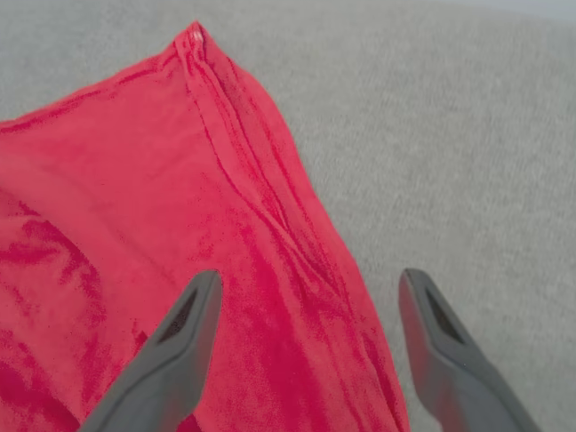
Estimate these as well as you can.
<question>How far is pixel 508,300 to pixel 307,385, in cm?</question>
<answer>11.0 cm</answer>
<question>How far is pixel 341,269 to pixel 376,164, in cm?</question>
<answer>7.2 cm</answer>
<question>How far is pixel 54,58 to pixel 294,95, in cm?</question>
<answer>20.3 cm</answer>
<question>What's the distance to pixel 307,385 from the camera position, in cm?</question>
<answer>I'd say 21.4 cm.</answer>
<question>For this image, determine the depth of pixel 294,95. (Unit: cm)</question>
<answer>30.2 cm or so.</answer>
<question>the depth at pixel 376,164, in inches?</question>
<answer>10.5 in or so.</answer>
